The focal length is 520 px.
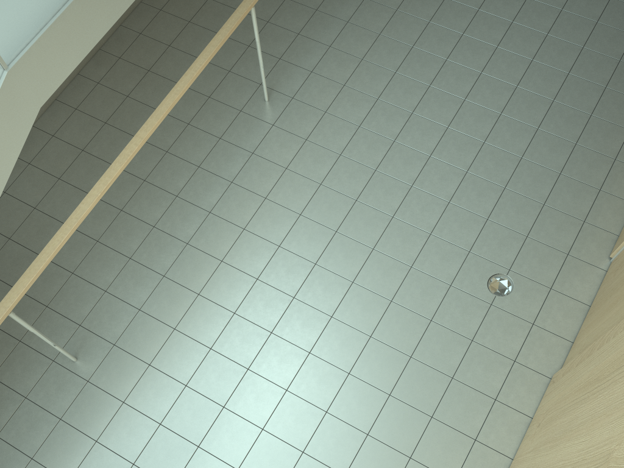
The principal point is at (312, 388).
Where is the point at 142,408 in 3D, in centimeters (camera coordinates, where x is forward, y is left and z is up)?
(366, 119, -14)

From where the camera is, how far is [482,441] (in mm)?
3478

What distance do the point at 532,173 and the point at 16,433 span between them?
4337mm

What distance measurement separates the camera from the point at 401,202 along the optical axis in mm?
4058

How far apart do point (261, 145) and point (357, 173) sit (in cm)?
84

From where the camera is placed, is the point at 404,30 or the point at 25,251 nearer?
the point at 25,251

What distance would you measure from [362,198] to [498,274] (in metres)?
1.20

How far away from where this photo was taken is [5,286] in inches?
157

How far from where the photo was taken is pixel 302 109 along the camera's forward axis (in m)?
4.37

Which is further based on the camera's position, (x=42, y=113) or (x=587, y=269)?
(x=42, y=113)

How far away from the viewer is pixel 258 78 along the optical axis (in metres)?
4.49

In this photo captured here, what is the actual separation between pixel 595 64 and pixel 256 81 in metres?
2.87

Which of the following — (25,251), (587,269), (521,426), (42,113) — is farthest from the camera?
(42,113)

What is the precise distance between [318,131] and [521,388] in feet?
8.69

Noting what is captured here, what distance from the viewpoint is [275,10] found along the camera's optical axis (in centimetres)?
472

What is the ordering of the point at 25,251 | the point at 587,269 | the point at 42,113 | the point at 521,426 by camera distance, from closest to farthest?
the point at 521,426
the point at 587,269
the point at 25,251
the point at 42,113

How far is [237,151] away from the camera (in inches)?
168

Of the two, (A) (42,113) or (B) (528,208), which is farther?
(A) (42,113)

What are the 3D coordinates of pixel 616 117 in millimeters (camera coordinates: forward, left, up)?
(4199, -2474, 2203)

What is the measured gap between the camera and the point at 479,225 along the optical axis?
13.0 ft

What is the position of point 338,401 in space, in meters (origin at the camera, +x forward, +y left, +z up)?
(3.61, -0.18, -0.09)

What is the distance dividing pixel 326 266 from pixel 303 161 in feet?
3.25

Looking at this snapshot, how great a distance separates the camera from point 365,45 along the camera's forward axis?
4.55 meters
